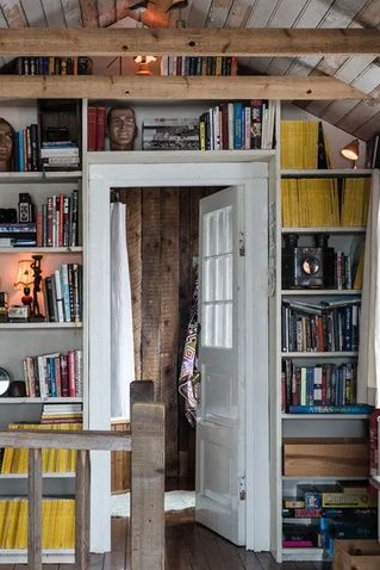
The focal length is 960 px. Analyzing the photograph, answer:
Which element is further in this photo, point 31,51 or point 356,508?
point 356,508

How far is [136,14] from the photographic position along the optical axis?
207 inches

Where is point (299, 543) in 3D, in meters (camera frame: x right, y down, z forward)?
(0.61, 1.44, 5.43)

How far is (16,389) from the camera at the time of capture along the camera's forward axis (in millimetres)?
5409

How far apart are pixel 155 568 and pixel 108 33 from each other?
2.46 m

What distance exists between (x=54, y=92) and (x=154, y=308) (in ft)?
8.97

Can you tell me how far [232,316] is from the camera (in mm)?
5738

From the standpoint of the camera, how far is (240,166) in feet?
18.3

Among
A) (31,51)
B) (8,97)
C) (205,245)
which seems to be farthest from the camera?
(205,245)

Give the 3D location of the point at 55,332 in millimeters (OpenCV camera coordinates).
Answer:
(-783, 274, 5554)

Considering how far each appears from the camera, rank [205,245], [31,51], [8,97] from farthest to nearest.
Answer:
[205,245] → [8,97] → [31,51]

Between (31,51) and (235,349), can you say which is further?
(235,349)

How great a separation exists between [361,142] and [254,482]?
6.79 feet

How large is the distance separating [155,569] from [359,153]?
352 centimetres

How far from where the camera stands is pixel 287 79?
5.07m

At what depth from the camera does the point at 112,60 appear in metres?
5.48

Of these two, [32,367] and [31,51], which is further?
[32,367]

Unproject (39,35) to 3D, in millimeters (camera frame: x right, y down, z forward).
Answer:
(-648, -1076, 4134)

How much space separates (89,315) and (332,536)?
1822 mm

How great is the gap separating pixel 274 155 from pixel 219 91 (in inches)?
23.8

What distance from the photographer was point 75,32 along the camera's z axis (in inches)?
165

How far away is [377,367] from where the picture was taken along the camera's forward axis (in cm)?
506

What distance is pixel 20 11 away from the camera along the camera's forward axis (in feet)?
15.7
